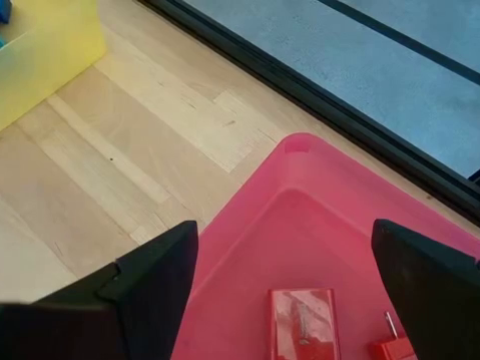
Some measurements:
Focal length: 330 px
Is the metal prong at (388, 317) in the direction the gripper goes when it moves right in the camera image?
yes
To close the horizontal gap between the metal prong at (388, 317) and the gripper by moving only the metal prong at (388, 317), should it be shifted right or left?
left
